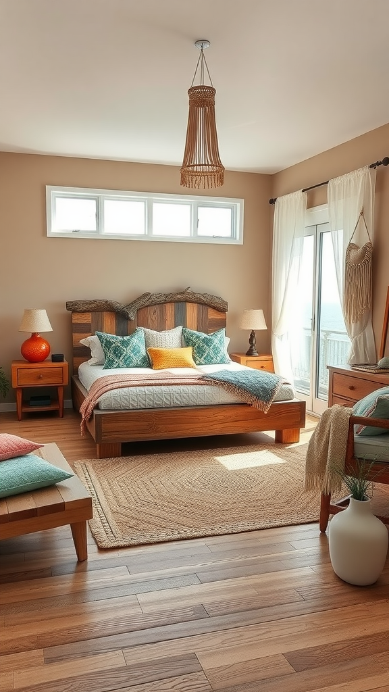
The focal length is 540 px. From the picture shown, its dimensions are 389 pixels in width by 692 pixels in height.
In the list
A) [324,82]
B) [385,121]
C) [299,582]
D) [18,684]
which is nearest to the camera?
[18,684]

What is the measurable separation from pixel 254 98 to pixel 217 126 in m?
0.75

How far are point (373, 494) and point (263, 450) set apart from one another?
114cm

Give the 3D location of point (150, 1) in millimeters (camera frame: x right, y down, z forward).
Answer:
(-216, -1705, 2689)

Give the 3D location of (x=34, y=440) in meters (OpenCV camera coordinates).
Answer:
(-1.34, 0.79, 4.55)

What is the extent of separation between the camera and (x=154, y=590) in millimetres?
2285

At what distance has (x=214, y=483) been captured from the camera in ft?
11.6

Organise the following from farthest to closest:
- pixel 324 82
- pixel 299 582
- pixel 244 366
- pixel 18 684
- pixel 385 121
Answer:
pixel 244 366 → pixel 385 121 → pixel 324 82 → pixel 299 582 → pixel 18 684

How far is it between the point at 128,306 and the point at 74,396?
1.14 metres

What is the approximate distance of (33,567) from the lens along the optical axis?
248 cm

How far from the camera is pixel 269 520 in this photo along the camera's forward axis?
2977 mm

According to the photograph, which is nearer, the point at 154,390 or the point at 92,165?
the point at 154,390

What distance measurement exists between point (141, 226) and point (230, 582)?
15.0ft

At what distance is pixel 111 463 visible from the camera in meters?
3.99

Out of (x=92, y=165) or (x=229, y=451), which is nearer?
(x=229, y=451)

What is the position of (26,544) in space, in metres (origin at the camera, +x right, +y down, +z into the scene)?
(-0.85, 1.00, 2.73)

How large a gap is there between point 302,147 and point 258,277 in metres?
1.73

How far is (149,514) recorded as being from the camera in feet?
9.96

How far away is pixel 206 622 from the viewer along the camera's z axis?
2.06m

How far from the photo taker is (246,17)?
2855 millimetres

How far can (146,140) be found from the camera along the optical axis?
5094 mm

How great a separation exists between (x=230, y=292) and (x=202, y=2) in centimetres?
397

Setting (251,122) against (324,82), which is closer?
(324,82)
